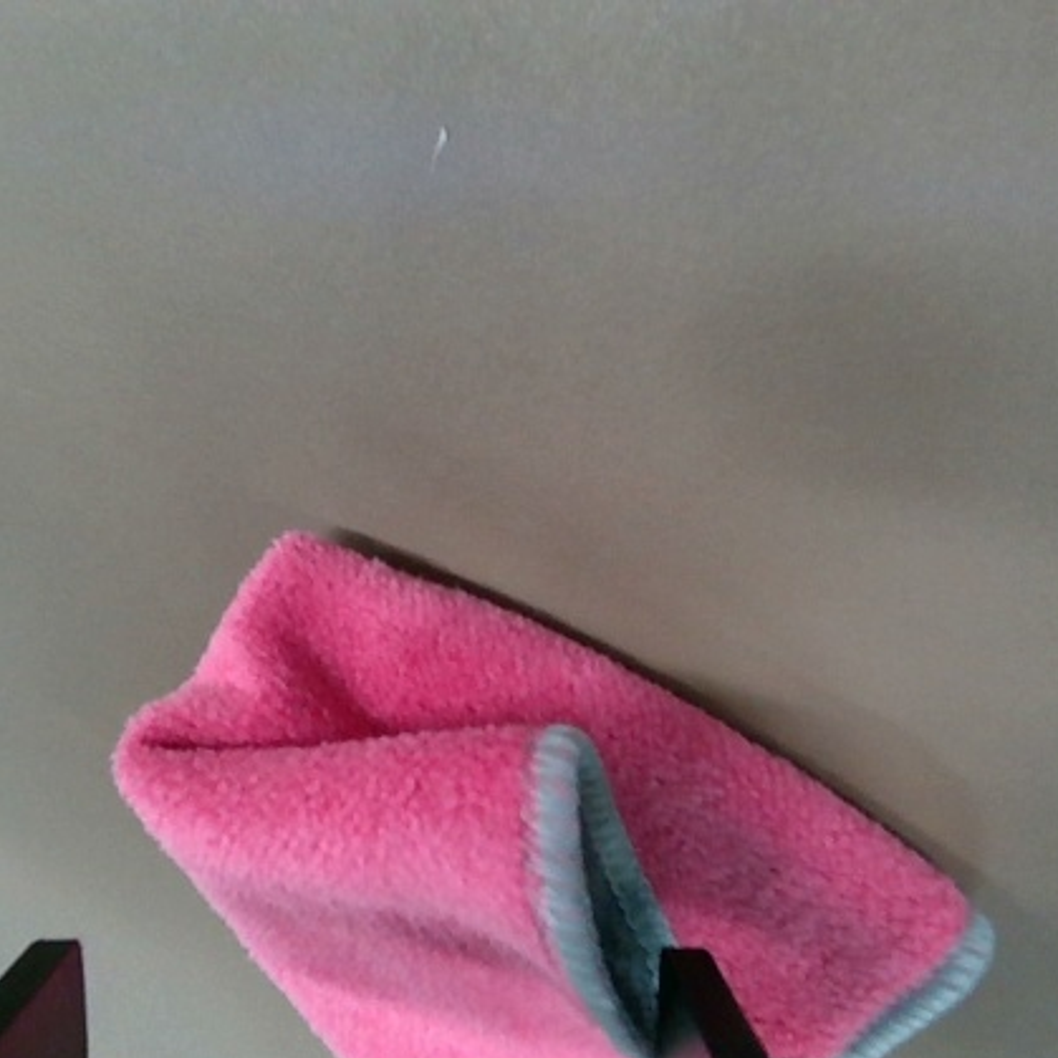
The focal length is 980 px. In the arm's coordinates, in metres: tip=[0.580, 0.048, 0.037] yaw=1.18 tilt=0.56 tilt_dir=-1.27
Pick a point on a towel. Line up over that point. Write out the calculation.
Towel: at (440, 844)
Going straight down, the gripper lands at: (381, 965)
Offset right in the picture ≈ 0.017 m
Offset up in the picture ≈ 0.040 m
Picture right, in the arm's axes = (cos(yaw), sin(yaw)) = (cos(1.18), sin(1.18)) = (0.381, 0.925)
Picture up, in the arm's axes = (-sin(yaw), cos(yaw)) = (-0.925, 0.381)
Move = offset right * picture right + offset up * picture up = 0.017 * (0.381, 0.925) + 0.040 * (-0.925, 0.381) = (-0.031, 0.031) m
Goal = tip + move = (0.580, 0.048) + (-0.031, 0.031) = (0.549, 0.079) m
Length of the move = sqrt((-0.031)^2 + 0.031^2) = 0.044 m
Lined up before moving (within 0.02 m)? 0.044 >= 0.02, so no
